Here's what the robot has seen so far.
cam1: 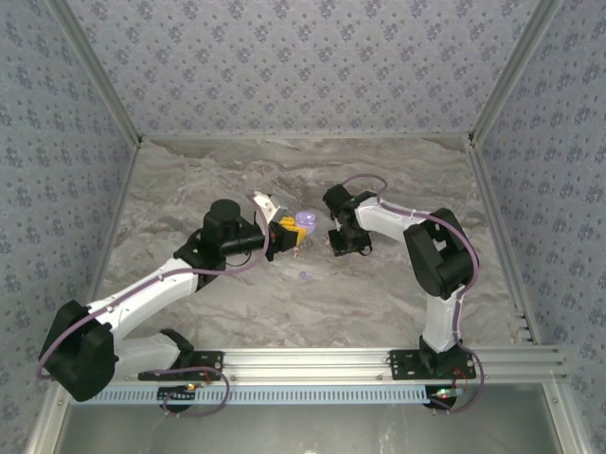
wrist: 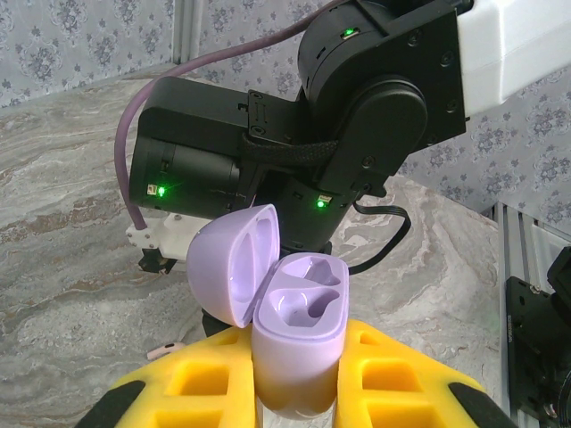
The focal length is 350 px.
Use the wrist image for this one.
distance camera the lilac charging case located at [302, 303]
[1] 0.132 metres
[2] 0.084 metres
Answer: [2]
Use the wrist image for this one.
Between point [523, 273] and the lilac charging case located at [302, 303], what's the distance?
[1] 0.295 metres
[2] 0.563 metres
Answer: [2]
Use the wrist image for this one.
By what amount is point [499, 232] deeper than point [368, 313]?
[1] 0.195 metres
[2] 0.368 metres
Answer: [1]
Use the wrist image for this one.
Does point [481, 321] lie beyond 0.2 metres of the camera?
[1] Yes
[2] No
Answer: [1]
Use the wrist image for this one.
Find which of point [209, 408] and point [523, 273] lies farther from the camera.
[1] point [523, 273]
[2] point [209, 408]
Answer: [1]
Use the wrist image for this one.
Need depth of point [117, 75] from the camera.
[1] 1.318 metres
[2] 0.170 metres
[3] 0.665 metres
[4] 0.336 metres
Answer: [3]
